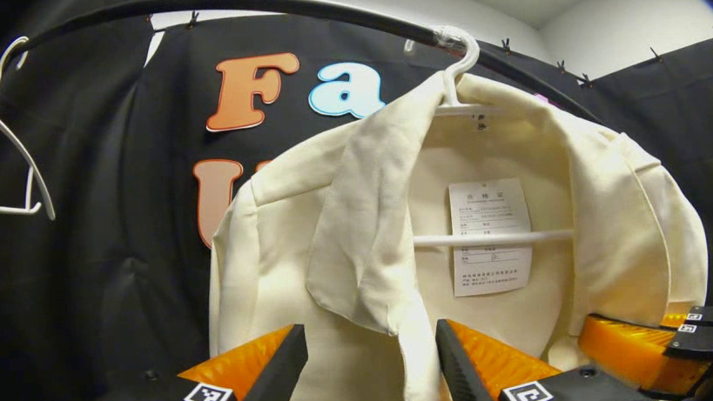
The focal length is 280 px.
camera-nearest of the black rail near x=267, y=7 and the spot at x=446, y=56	the black rail near x=267, y=7
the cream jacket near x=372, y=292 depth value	14.9 centimeters
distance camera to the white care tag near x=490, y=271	17.0 centimeters
